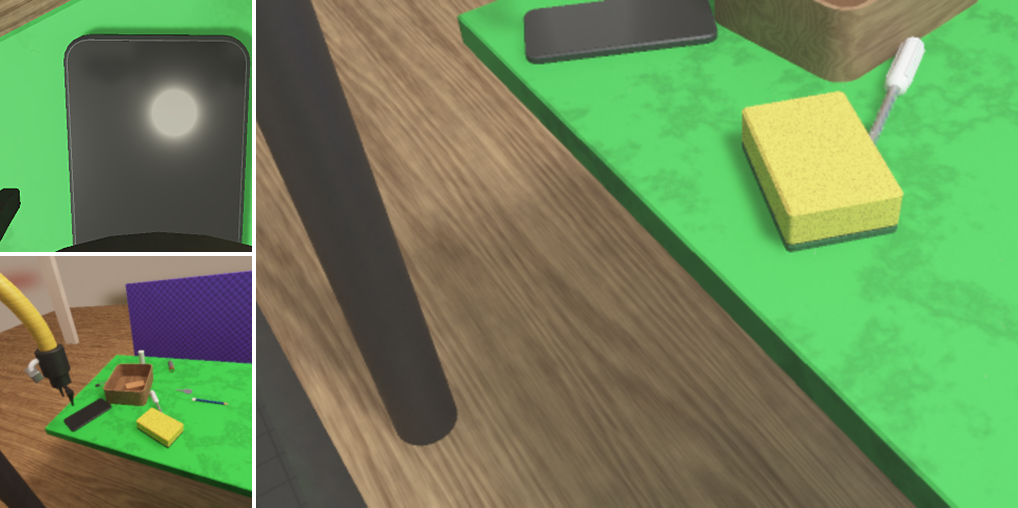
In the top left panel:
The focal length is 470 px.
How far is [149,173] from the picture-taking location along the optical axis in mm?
196

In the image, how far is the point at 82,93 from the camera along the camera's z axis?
0.19m

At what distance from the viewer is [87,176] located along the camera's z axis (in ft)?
0.65

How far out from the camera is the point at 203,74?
181mm
